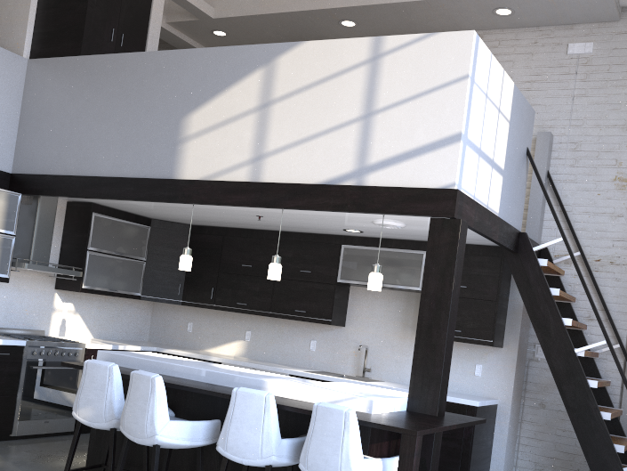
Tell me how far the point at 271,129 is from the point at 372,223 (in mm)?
1292

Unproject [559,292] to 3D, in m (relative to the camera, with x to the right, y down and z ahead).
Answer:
(2.10, 0.49, 6.75)

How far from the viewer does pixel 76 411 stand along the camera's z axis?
204 inches

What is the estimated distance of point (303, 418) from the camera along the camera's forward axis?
500cm

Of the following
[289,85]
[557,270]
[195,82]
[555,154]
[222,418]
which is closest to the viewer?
[222,418]

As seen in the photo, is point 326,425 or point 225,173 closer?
point 326,425

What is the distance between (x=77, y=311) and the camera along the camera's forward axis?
8.31 meters

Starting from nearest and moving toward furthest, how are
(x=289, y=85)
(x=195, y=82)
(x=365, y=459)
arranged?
(x=365, y=459)
(x=289, y=85)
(x=195, y=82)

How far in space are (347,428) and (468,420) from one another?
1.23 metres

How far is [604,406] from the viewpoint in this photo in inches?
282

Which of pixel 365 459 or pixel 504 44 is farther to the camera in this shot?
pixel 504 44

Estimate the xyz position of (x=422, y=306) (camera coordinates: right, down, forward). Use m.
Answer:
(0.74, 0.48, 5.35)

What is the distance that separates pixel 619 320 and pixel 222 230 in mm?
4148

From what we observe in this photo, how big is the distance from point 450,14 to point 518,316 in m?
3.10

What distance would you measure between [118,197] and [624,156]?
468 centimetres

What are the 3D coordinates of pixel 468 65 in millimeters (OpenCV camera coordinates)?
(1054, -1153, 5485)

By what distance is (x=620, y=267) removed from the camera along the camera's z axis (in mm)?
7387

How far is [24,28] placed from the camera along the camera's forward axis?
300 inches

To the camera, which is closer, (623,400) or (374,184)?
(374,184)

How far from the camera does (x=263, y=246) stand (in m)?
8.39

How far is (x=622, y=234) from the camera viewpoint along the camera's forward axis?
292 inches

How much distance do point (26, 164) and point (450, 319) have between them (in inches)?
171

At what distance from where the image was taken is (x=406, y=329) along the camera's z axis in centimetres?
784
